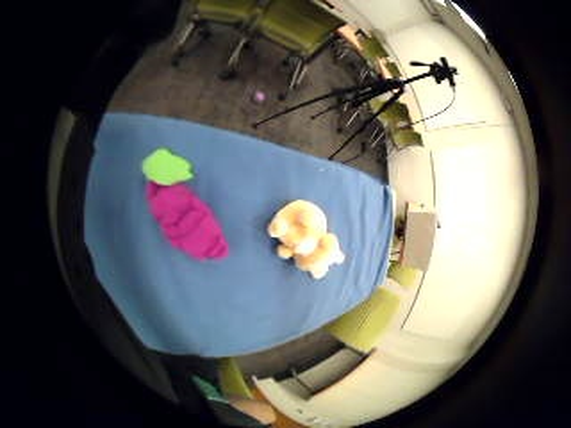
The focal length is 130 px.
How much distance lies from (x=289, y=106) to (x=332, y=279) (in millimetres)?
1368

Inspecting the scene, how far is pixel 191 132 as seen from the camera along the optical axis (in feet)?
0.48

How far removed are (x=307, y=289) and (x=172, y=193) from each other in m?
0.31

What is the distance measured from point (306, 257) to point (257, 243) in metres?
0.08

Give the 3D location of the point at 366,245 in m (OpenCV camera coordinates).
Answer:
(0.256, 0.131, 0.401)

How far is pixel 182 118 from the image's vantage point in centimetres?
61.6

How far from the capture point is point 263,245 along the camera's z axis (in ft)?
0.69

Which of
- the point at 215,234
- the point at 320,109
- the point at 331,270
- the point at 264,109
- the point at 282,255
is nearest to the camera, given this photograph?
the point at 215,234

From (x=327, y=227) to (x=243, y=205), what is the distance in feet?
0.62

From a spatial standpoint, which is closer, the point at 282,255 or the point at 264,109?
the point at 282,255

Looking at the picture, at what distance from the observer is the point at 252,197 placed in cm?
20.1

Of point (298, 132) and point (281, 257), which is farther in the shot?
point (298, 132)

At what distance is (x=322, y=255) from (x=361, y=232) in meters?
0.26

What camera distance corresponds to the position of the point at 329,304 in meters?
0.32

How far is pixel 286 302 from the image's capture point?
0.787 ft

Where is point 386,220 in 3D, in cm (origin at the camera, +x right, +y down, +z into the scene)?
(40.5, 6.0, 48.8)

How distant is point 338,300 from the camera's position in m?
0.34

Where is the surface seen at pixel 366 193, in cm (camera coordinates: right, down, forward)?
(24.4, -4.0, 39.1)

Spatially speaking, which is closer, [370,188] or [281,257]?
[281,257]

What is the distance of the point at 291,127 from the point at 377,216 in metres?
1.03

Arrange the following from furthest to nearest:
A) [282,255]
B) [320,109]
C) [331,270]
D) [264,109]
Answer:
[320,109]
[264,109]
[331,270]
[282,255]

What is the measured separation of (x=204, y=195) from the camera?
162 millimetres

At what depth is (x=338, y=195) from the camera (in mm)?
311
